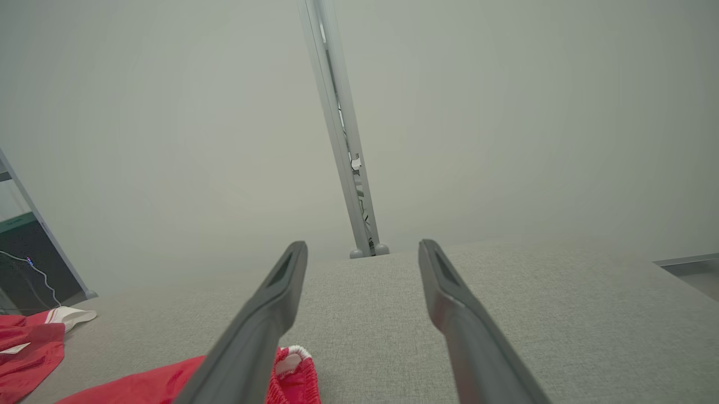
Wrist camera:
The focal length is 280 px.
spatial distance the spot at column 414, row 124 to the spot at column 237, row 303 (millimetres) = 527
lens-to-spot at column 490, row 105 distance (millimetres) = 632
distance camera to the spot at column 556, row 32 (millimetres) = 565
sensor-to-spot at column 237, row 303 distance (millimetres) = 406
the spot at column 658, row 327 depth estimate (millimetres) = 235
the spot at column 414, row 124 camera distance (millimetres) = 667
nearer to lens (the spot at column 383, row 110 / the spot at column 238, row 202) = spot at column 383, row 110
